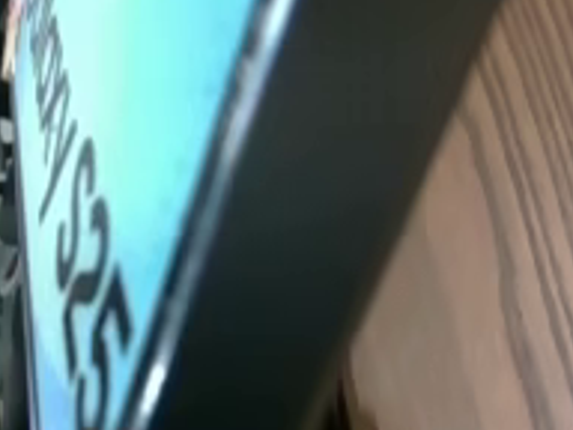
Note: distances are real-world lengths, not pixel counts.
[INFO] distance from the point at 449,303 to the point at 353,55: 0.435 metres
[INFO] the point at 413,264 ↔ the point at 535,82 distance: 0.103 metres
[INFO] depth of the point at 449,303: 0.465 metres
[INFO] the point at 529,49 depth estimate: 0.457 metres
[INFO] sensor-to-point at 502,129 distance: 0.460 metres
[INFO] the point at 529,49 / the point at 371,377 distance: 0.170 metres
